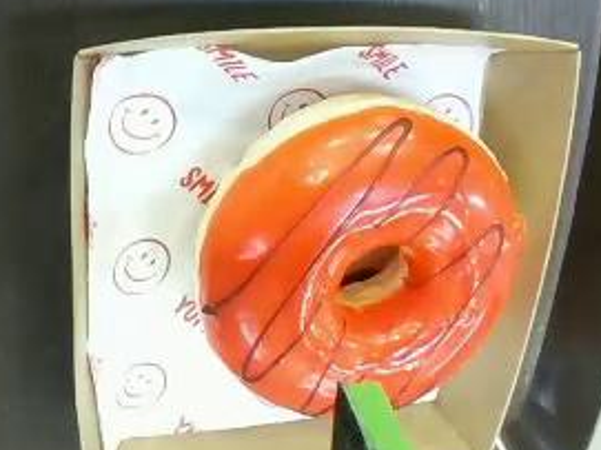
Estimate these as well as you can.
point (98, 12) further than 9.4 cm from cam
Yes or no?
Yes.
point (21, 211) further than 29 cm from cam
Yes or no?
No.
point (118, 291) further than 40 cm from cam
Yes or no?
No.
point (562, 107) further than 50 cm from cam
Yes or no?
No.
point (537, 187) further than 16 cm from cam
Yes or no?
Yes.
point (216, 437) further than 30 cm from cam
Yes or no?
No.
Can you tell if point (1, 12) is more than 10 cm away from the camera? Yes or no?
Yes.
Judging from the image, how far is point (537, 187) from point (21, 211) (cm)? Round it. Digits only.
15
